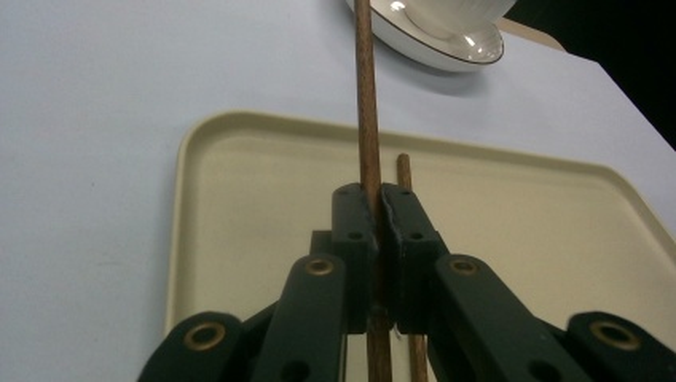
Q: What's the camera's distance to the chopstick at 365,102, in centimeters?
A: 11.8
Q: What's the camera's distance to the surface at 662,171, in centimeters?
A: 39.8
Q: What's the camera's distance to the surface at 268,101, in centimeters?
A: 21.4
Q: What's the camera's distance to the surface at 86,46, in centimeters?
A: 18.3
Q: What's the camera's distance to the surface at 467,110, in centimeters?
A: 30.3
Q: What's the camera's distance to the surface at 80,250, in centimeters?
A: 13.0
